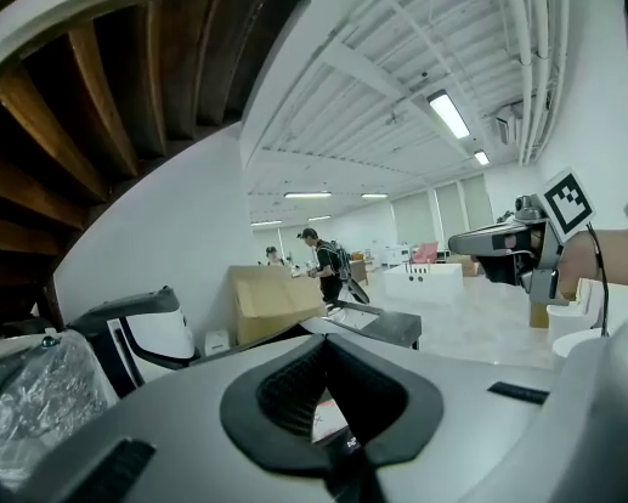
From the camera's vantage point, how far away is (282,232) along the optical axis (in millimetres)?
6066

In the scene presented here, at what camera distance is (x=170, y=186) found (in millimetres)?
1188

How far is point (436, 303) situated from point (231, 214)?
347.2 cm

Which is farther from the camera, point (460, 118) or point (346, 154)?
point (346, 154)

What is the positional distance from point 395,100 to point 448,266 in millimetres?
2976

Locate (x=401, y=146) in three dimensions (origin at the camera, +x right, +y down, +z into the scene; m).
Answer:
(1.462, -1.767, 2.634)

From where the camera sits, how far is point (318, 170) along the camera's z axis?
3.259 metres

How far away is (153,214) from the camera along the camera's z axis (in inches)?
44.29

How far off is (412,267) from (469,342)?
6.433ft

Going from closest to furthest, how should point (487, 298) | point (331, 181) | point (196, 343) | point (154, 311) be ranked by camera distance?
point (154, 311) < point (196, 343) < point (487, 298) < point (331, 181)

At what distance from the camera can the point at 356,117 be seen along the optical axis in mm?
1842

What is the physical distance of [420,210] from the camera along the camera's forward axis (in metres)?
4.565

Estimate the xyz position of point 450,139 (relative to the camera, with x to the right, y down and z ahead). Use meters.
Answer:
(2.034, -1.688, 2.088)

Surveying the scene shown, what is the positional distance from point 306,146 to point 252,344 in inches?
101.54

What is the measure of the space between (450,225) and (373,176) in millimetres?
2559

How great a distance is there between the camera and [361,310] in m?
1.524

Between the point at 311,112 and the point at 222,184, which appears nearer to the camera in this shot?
the point at 222,184

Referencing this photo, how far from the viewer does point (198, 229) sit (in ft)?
4.443

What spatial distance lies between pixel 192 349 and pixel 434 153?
14.631ft

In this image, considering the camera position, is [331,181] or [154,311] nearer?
[154,311]

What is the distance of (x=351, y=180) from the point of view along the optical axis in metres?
4.068

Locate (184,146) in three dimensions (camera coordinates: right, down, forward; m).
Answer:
(-1.052, -0.840, 1.177)

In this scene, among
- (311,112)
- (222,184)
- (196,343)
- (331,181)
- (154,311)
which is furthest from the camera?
(331,181)
